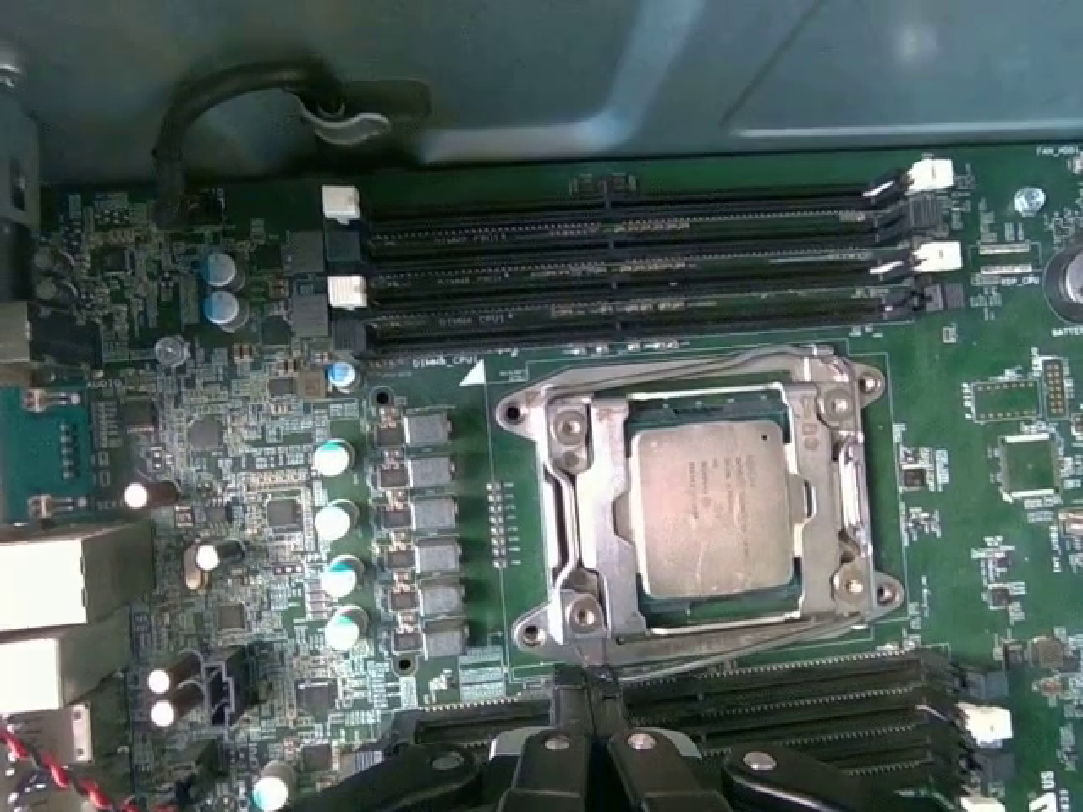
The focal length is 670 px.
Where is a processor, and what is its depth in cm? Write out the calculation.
Pixel: (714, 501)
Edges: (705, 421), (714, 595)
Apparent span = √((714 - 705)² + (595 - 421)²) = 174 px
Actual span ≈ 4.3 cm
Depth = focal length · actual span / apparent span = 670 · 4.3 / 174 = 16.6 cm
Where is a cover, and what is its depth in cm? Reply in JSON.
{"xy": [841, 491], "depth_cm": 17.0}
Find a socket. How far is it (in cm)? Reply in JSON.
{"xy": [559, 491], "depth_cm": 16.4}
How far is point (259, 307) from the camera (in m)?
0.164
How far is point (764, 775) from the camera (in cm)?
9.7
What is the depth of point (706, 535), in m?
0.164
